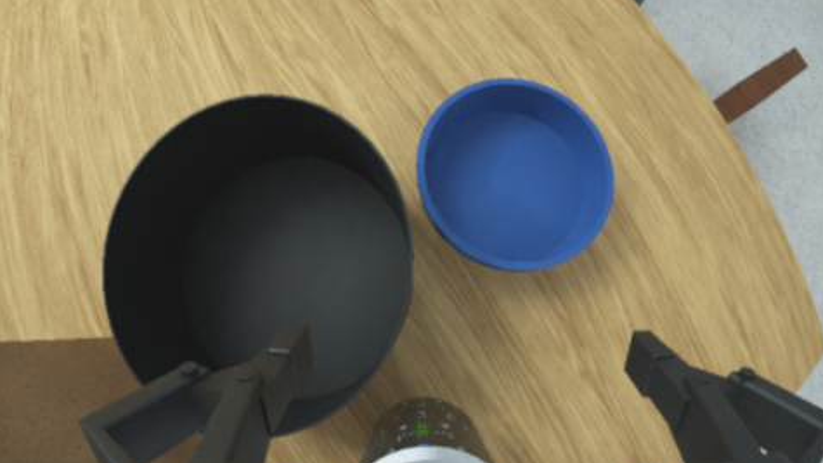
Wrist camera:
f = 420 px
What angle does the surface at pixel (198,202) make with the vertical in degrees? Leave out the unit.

2

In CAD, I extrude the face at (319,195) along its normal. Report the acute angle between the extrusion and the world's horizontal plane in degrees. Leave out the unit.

90

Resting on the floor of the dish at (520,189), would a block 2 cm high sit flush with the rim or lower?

Yes

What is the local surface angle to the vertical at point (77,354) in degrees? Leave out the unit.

0

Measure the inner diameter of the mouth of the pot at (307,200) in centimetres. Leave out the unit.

17

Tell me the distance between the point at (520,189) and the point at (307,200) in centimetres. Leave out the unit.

14

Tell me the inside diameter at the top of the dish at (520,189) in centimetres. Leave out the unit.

12

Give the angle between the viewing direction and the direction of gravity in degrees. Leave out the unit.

11

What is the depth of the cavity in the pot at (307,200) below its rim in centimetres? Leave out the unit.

9

